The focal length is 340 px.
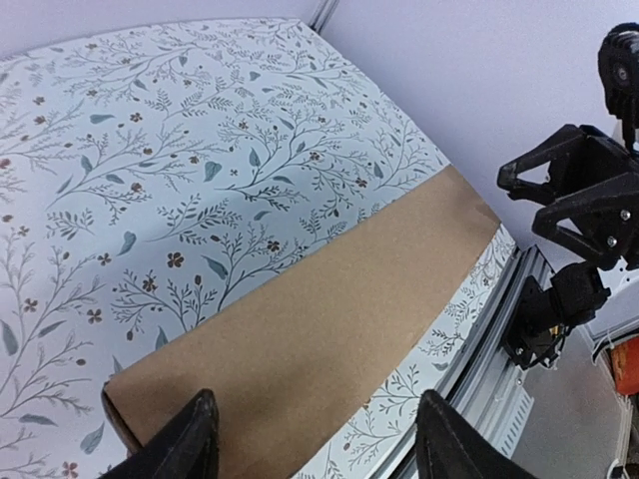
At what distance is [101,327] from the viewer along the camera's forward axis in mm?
241

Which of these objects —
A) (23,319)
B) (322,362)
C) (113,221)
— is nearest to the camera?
(322,362)

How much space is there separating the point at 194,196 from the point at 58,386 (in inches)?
9.14

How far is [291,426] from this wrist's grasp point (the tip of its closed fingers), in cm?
1.6

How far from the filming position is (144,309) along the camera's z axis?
267 mm

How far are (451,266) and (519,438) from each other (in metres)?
0.38

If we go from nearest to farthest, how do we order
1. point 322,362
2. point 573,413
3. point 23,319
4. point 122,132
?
point 322,362 < point 23,319 < point 122,132 < point 573,413

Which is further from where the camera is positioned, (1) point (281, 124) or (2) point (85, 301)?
(1) point (281, 124)

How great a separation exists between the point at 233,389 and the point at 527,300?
0.55 m

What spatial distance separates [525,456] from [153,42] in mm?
846

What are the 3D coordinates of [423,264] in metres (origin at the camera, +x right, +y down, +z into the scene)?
(0.056, 0.016, 0.171)

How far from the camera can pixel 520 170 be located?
0.19 meters

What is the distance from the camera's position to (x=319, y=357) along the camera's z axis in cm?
12.0

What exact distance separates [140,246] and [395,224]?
0.24m

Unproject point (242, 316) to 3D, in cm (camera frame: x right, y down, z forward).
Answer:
(-2.7, 3.0, 11.8)

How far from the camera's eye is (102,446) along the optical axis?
193 mm

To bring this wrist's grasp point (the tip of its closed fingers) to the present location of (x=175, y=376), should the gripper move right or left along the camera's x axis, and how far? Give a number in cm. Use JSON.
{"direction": "left", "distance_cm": 4.5}

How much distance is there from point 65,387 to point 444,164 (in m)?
0.66

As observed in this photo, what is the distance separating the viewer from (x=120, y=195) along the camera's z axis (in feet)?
1.01

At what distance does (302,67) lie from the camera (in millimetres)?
581

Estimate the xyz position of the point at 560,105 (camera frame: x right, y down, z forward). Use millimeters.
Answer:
(447, -237, 482)

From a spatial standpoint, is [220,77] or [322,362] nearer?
[322,362]

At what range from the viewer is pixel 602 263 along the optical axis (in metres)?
0.17

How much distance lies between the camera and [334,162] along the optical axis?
473mm

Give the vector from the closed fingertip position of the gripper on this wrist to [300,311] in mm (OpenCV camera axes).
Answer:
(-7, -23, 35)

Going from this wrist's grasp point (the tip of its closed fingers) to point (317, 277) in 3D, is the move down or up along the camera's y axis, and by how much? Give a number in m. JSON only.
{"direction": "up", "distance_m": 0.035}

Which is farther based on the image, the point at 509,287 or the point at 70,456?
the point at 509,287
